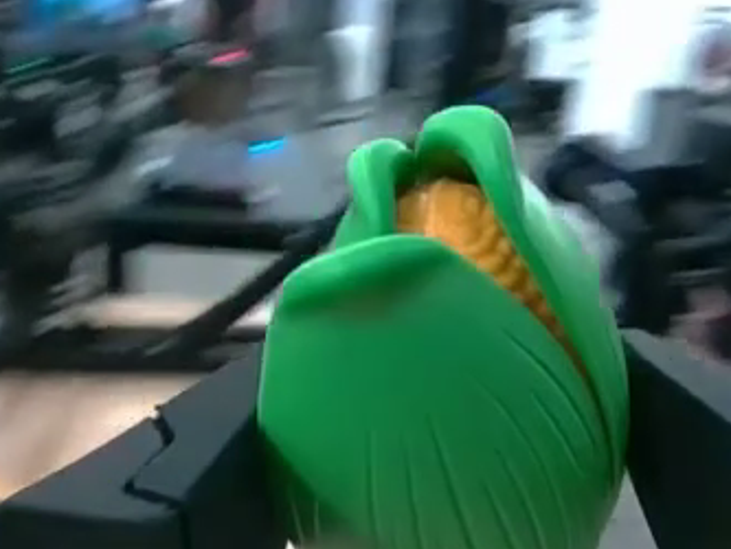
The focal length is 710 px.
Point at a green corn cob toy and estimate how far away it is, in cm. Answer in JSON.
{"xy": [444, 402], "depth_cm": 7.2}
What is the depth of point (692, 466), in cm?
8.0
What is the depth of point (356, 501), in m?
0.07
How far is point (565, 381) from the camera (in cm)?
7.5
